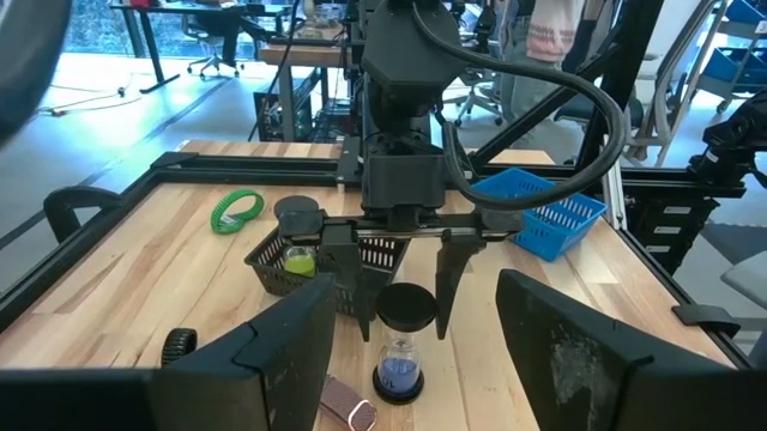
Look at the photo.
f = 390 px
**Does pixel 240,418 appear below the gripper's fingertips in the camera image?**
Yes

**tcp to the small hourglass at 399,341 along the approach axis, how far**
Roughly 16.3 cm

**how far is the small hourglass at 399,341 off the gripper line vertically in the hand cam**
14.4 cm down

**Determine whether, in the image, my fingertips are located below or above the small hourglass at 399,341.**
Above

